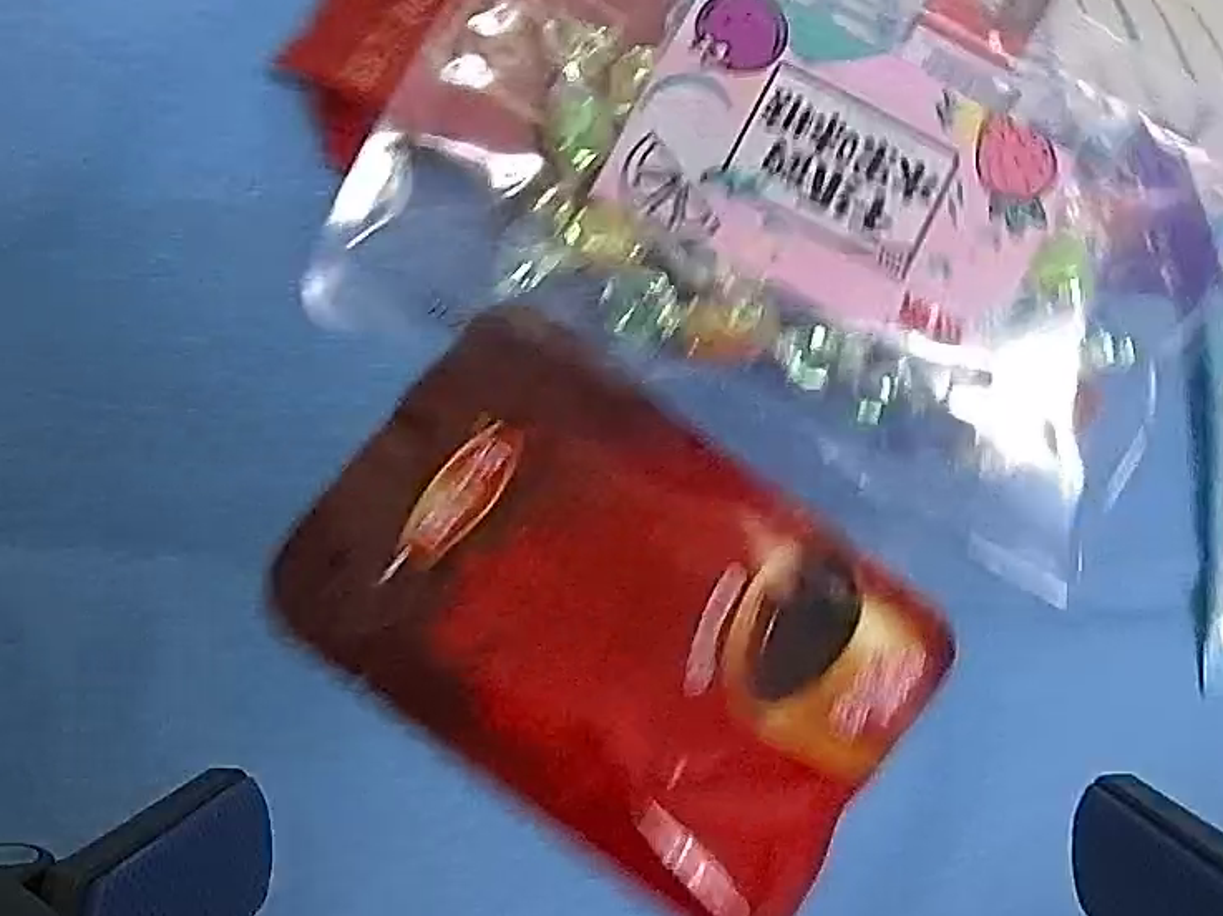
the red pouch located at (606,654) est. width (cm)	7
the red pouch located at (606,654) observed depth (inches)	8
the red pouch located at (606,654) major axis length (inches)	4
